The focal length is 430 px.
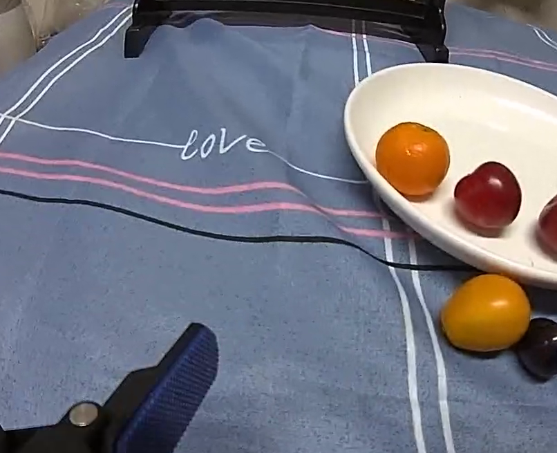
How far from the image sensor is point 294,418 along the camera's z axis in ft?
0.528

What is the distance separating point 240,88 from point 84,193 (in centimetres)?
16.1

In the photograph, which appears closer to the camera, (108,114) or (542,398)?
(542,398)

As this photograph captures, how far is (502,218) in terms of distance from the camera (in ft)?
0.698

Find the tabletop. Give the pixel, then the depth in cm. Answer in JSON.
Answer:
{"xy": [249, 250], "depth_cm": 22.5}

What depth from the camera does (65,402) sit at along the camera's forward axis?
0.523 ft

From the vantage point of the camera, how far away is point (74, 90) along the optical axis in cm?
33.3

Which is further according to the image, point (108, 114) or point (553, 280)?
point (108, 114)

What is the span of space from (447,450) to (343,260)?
0.343 ft

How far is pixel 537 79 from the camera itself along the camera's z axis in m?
0.404

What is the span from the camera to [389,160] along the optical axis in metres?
0.234

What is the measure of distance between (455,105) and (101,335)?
1.037ft

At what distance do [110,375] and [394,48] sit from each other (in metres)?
0.440

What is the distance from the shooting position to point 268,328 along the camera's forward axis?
0.192 meters

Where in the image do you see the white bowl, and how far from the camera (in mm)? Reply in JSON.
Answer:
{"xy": [526, 98], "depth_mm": 329}

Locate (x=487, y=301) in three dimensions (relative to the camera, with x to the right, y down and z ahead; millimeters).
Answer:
(90, 34, 168)

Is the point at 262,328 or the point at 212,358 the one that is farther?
the point at 262,328

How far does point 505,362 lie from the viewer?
0.179 m

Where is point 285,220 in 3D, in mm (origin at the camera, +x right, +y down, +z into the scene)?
(4, -3, 231)
